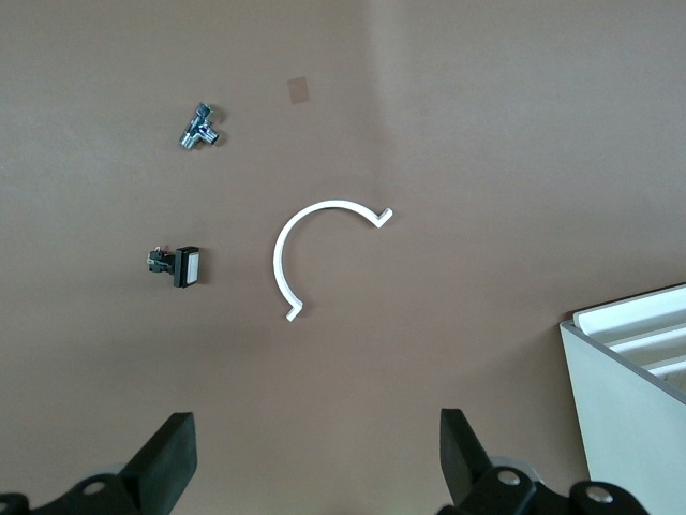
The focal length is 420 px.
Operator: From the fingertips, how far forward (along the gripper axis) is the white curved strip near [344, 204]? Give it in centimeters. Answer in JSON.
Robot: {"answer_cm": 38}
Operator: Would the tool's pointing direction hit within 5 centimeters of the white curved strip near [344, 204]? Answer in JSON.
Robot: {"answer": false}
